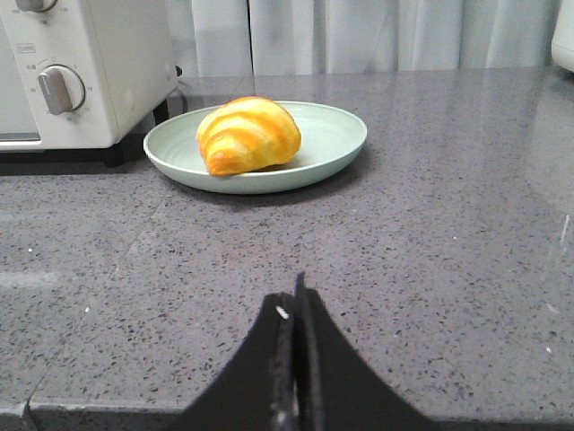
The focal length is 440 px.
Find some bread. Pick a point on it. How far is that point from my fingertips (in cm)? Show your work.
Where the fingertips would meet: at (295, 326), depth ≈ 11.7 cm
Bread: at (247, 135), depth ≈ 31.5 cm
Forward = object depth - fingertip depth = 31.5 - 11.7 = 19.8 cm
Right of the fingertips ≈ -3.0 cm
Down from the fingertips ≈ -8.2 cm
Straight-line distance = √(forward² + right² + down²) = √(19.8² + (-3.0)² + (-8.2)²) = 21.6 cm
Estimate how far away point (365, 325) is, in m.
0.217
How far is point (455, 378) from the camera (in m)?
0.187
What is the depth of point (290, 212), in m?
0.321
